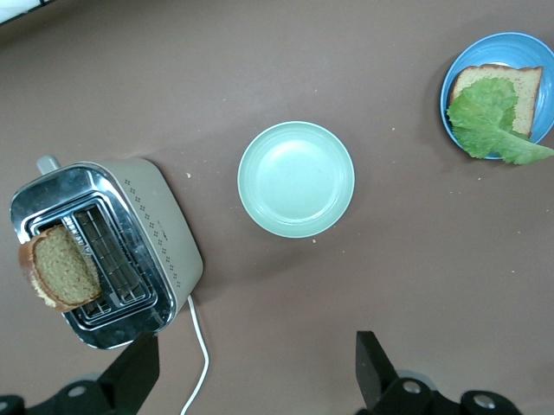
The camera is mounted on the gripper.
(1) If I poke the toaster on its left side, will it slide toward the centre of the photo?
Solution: Yes.
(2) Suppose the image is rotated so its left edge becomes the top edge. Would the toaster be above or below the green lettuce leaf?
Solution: Above.
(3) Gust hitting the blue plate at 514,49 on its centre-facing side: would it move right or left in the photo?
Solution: Right.
